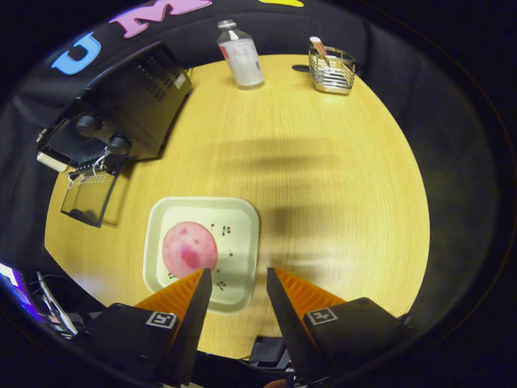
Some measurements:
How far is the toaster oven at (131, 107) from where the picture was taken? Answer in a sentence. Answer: The estimated depth of the toaster oven at (131, 107) from the camera is 17.1 centimeters.
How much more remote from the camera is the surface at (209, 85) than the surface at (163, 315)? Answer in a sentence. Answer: The distance from the camera to the surface at (209, 85) exceeds that to the surface at (163, 315) by 30.4 centimeters.
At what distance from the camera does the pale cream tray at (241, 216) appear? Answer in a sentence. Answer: The pale cream tray at (241, 216) has a depth from the camera of 21.8 centimeters.
